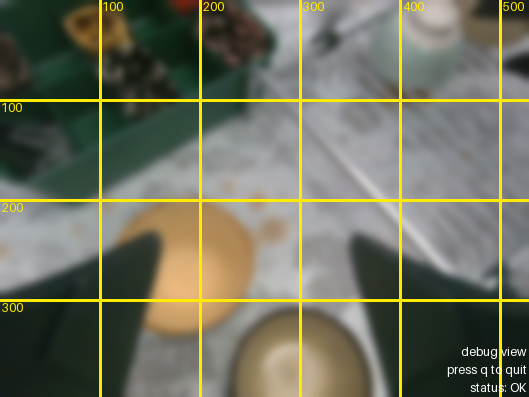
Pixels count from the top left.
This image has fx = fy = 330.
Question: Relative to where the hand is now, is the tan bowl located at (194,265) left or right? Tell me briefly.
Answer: Hmm, left.

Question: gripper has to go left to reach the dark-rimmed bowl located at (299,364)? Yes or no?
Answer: No

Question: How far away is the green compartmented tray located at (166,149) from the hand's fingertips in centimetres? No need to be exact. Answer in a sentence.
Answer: The gap is 26 centimetres.

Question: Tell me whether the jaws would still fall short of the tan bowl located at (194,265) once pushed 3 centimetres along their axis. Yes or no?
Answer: Yes

